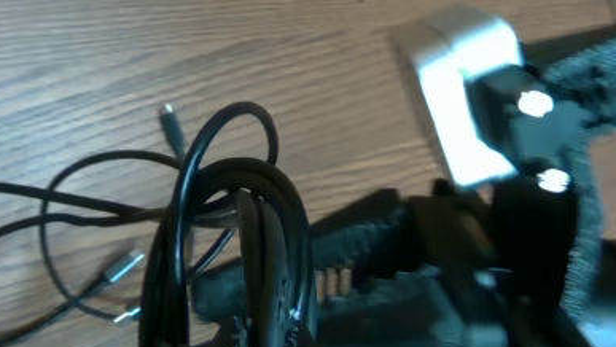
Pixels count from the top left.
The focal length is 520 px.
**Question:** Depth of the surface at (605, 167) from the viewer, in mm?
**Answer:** about 702 mm

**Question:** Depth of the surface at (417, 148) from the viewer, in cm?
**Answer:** about 52.1 cm

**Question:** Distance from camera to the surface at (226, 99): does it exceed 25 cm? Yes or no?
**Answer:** yes

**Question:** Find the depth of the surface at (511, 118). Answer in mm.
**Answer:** about 112 mm

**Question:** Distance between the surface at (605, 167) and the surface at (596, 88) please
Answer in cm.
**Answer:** about 67.6 cm

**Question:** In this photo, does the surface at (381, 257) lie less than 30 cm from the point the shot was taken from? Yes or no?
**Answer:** yes

